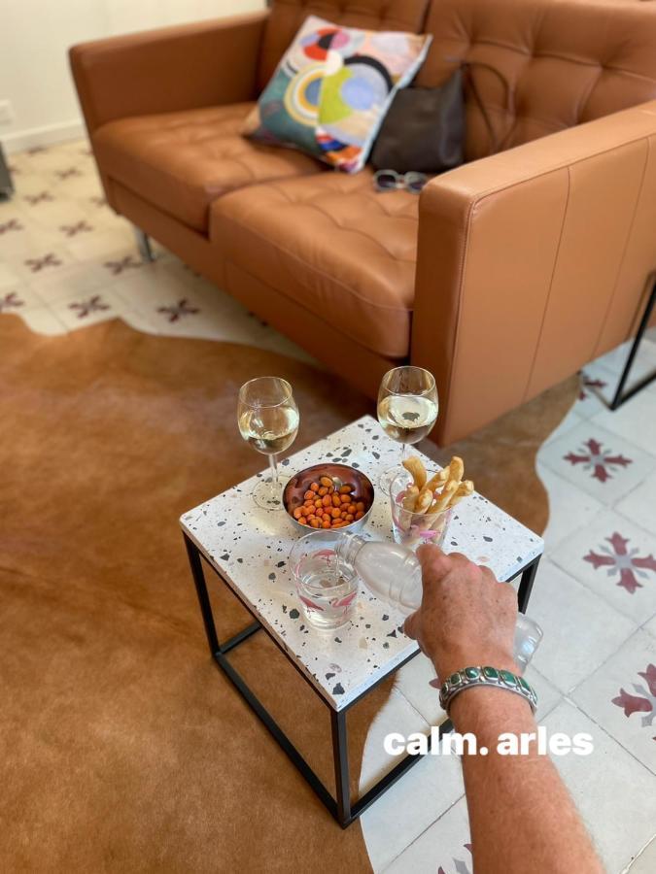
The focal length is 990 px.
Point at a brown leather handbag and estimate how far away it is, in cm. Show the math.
Pixel: (431, 125)
Opposite edges: (375, 169), (499, 72)
Size in pixels = sqrt((499 - 375)**2 + (169 - 72)**2) = 157 px
True size ~ 38.2 cm
Depth = focal length * true size / size in pixels = 990 * 38.2 / 157 = 240.9 cm
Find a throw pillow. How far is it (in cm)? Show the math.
Pixel: (335, 89)
Opposite edges: (263, 142), (419, 35)
Size in pixels = sqrt((419 - 263)**2 + (142 - 35)**2) = 189 px
True size ~ 47.8 cm
Depth = focal length * true size / size in pixels = 990 * 47.8 / 189 = 250.4 cm
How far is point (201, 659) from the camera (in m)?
1.863
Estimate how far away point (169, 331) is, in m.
2.740
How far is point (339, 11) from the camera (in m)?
2.722
